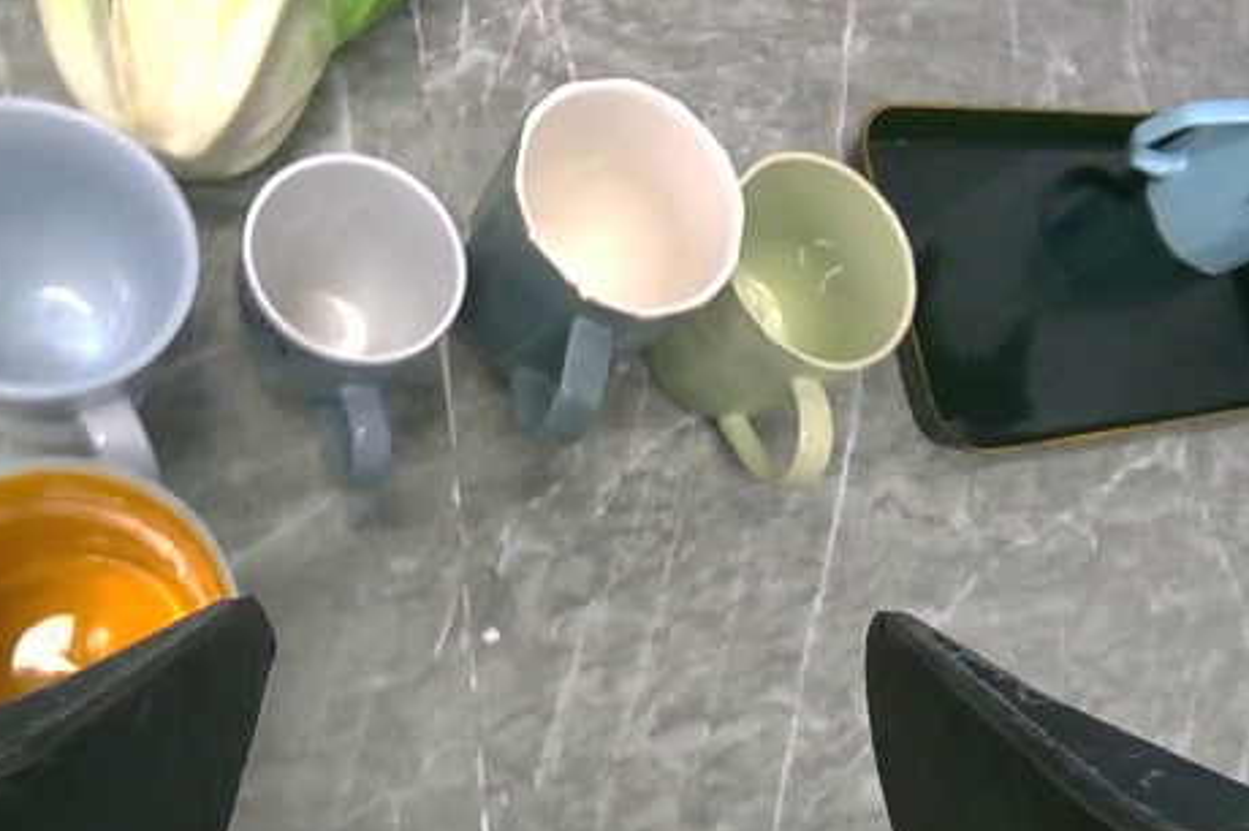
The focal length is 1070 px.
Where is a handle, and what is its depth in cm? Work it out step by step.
Location: (557, 414)
Opposite edges: (538, 436), (586, 318)
Apparent size = sqrt((586 - 538)^2 + (436 - 318)^2) = 127 px
True size ≈ 4.1 cm
Depth = focal length * true size / apparent size = 1070 * 4.1 / 127 = 34.5 cm
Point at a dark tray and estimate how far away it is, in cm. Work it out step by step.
Location: (1063, 327)
Opposite edges: (1070, 113), (1121, 429)
Apparent size = sqrt((1121 - 1070)^2 + (429 - 113)^2) = 320 px
True size ≈ 18.2 cm
Depth = focal length * true size / apparent size = 1070 * 18.2 / 320 = 60.9 cm
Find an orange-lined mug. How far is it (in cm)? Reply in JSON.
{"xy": [31, 571], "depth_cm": 34.0}
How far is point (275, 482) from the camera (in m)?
0.390
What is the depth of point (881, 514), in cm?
49.8
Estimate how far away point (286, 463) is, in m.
0.394
